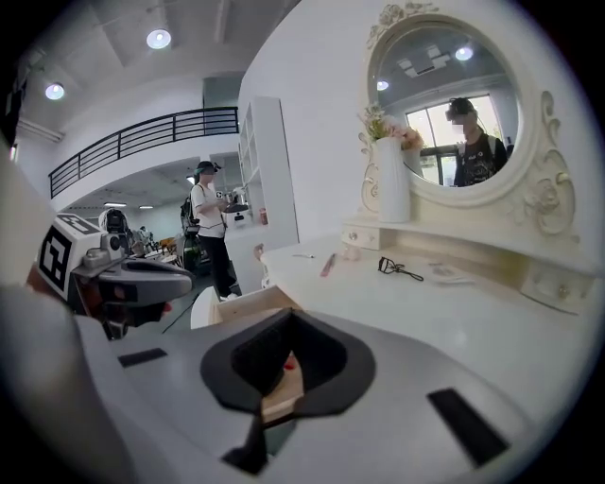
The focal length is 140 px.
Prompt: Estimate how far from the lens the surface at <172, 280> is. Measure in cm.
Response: It's 13 cm away.

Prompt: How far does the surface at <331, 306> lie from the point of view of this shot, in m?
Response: Depth: 0.23 m.

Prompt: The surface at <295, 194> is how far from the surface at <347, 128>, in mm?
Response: It comes to 667 mm.

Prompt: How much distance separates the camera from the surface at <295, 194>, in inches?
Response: I'd estimate 44 in.

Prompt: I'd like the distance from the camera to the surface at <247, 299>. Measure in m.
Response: 0.39 m.

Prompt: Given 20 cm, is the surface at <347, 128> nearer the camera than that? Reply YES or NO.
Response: NO

